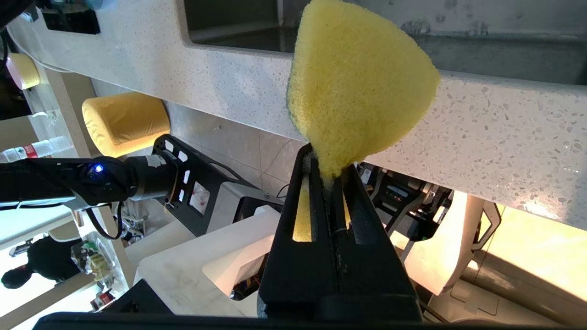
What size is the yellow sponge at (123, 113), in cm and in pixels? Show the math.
True span ≈ 39.4 cm
Edge pixels: (118, 94), (135, 150)
Apparent span = √((135 - 118)² + (150 - 94)²) = 59 px
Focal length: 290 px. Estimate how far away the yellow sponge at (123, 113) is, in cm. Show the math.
Distance = focal length · true span / apparent span = 290 · 39.4 / 59 = 193.7 cm
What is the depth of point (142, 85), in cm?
56.1
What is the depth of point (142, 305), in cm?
26.7
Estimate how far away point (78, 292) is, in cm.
312.8
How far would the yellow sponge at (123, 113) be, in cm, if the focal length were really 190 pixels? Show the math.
Distance = focal length · true span / apparent span = 190 · 39.4 / 59 = 126.9 cm
